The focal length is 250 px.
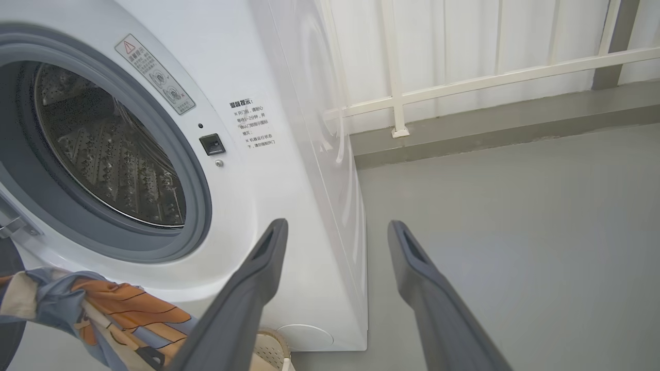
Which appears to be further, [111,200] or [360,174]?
[360,174]

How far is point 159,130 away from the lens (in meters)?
0.248

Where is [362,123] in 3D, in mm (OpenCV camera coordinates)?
(119, -225, 930)

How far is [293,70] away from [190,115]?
0.104 metres

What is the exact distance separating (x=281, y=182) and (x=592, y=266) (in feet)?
1.881

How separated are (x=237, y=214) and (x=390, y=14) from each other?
0.702 m

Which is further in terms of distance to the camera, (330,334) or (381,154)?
(381,154)

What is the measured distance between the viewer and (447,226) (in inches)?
23.77

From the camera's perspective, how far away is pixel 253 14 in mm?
169

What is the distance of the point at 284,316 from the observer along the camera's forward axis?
373 millimetres

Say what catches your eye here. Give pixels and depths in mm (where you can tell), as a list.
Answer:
- clothes (113, 309)
- white railing (464, 82): 794 mm

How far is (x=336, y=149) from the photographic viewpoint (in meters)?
0.392

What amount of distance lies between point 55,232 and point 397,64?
0.869m

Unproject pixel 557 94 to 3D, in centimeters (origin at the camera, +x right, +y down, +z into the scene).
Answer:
(78.4, -31.4, 84.6)

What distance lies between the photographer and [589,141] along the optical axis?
0.705 m

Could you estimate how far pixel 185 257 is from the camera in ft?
1.148

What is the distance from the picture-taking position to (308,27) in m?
0.291

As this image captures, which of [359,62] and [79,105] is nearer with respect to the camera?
[79,105]
